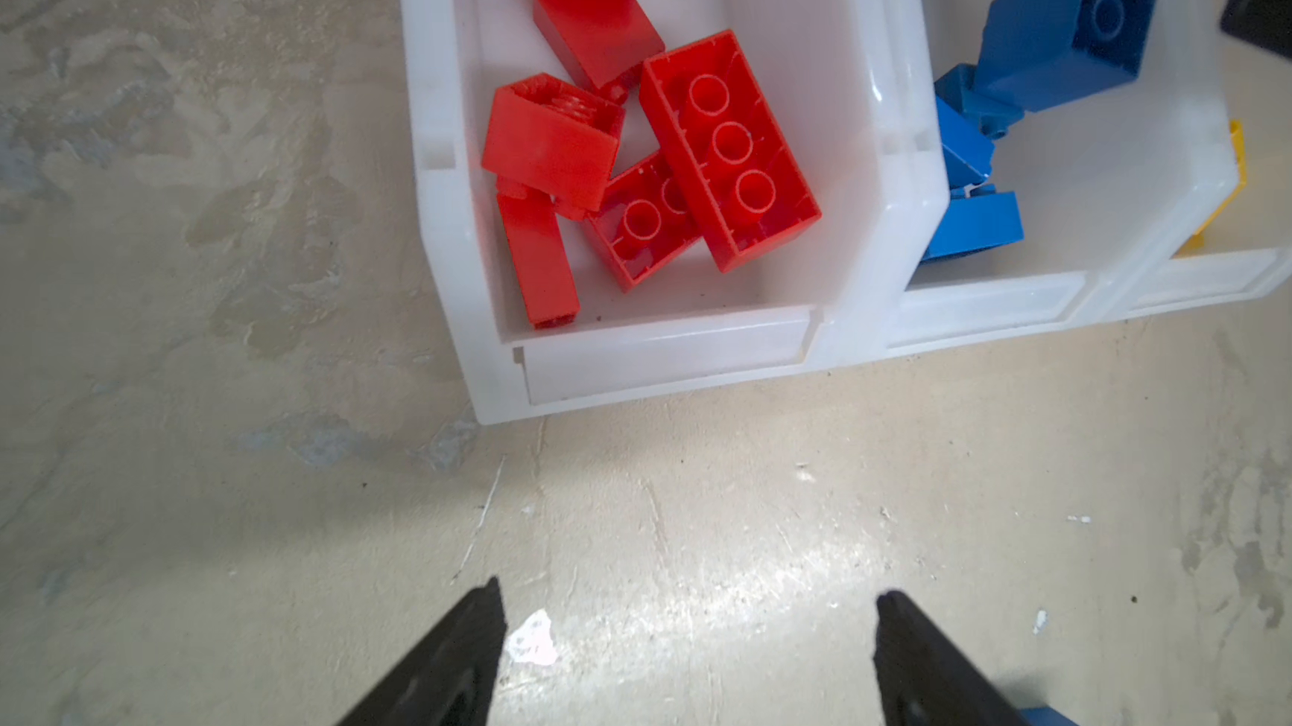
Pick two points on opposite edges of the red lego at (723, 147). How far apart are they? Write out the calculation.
Actual span ≈ 3.6 cm
Edge pixels: (674, 172), (776, 122)
Span in pixels = √((776 - 674)² + (172 - 122)²) = 114 px
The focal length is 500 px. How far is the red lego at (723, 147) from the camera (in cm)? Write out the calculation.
Depth = focal length × actual span / span in pixels = 500 × 3.6 / 114 = 15.8 cm
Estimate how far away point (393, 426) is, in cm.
16.7
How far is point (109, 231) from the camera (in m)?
0.151
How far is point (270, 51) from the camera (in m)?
0.166
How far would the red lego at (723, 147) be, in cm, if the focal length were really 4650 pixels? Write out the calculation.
Depth = focal length × actual span / span in pixels = 4650 × 3.6 / 114 = 146.8 cm
